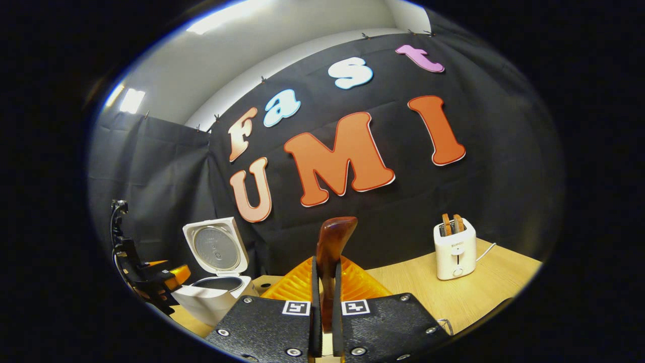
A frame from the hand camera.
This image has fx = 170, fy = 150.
**What is the distance between the camera and the wooden spoon seen at (334, 232) in centimetres?**
10.8

**what is distance of point (368, 107) to the camera
Measure in centimetres.**
53.6

**What's the camera depth reading for point (243, 204) in centimetres?**
78.7

**distance camera point (241, 165)
Measure in centimetres.**
79.8

**Could you estimate how far point (292, 200) is from the camera in centimetres?**
66.7

**I need to know which is nearer the camera, point (323, 155) or point (215, 148).**
point (323, 155)

